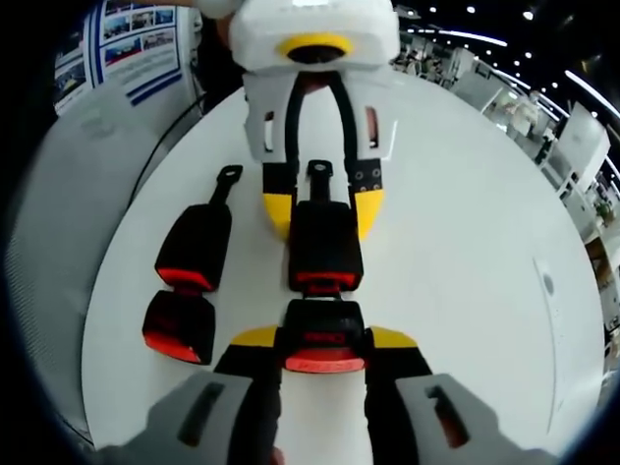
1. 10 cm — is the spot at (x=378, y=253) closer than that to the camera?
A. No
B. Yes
A
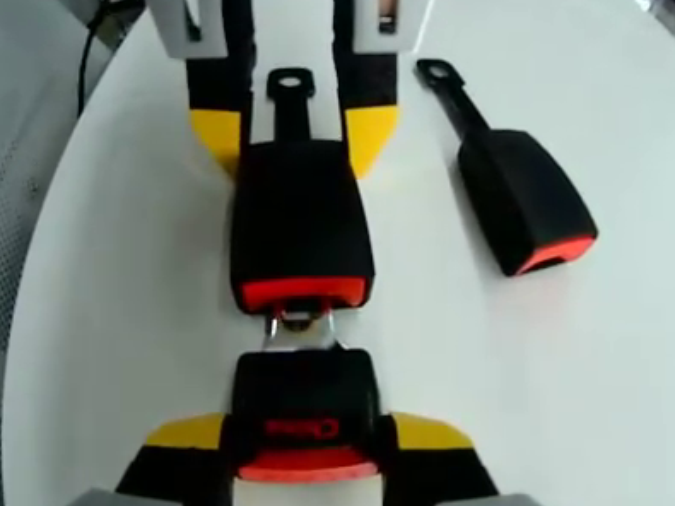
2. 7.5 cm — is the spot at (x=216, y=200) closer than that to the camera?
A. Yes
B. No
B
